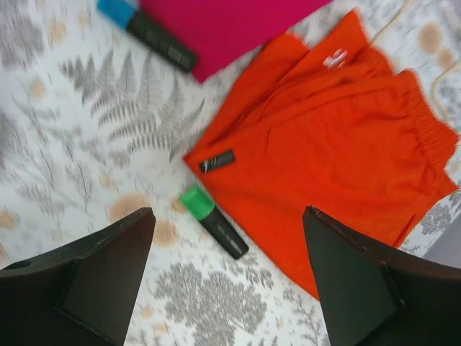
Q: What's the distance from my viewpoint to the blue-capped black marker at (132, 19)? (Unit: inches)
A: 10.5in.
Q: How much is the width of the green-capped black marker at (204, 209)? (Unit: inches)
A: 1.0in.
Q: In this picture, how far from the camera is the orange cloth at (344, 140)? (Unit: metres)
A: 0.323m.
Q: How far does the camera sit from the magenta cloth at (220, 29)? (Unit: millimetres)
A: 288mm.
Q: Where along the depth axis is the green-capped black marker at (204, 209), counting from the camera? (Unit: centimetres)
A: 31.5cm.
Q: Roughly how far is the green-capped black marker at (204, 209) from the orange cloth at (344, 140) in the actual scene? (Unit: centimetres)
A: 17.8cm.
